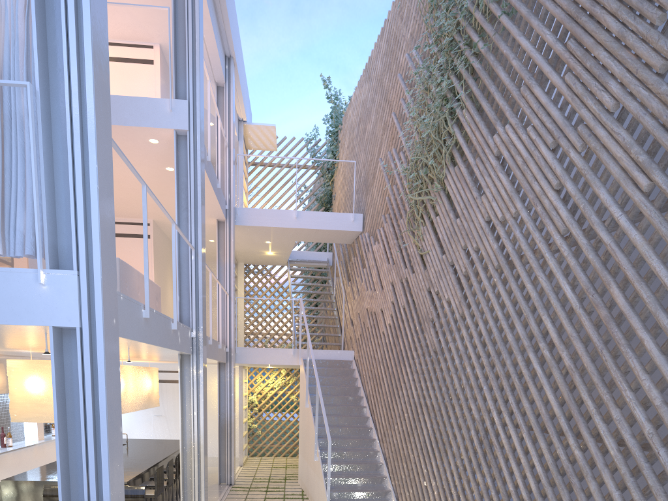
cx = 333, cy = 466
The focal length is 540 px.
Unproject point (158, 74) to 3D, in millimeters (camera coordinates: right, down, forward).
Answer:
(-1425, -3192, 4367)

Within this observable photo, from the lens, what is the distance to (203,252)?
3.41m

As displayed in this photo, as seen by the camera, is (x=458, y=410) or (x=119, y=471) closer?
(x=119, y=471)

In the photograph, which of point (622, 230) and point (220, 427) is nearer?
point (622, 230)

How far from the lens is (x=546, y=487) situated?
2173 millimetres

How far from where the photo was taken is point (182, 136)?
3316 millimetres

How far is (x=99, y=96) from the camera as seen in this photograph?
1.57 meters

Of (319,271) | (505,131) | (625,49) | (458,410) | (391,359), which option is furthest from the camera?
(319,271)

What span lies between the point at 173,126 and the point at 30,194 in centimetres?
200

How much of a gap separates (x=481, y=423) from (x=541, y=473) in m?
0.61

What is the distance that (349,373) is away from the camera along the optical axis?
17.6ft

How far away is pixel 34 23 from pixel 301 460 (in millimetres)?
4171

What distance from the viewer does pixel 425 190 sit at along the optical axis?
3.23 m

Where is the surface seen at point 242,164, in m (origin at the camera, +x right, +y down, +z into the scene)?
(-1.04, -3.45, 6.12)

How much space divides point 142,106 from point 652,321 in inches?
134

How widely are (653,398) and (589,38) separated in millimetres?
1351

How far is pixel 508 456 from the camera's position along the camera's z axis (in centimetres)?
246

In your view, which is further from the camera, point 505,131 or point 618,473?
point 618,473

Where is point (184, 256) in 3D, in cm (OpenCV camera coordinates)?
(-96, -134, 343)

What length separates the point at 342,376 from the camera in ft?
17.5

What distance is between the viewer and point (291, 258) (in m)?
6.94

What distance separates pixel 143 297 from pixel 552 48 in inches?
102

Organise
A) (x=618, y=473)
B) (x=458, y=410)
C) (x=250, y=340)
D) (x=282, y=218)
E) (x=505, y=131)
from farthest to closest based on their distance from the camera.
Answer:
(x=250, y=340)
(x=282, y=218)
(x=618, y=473)
(x=458, y=410)
(x=505, y=131)
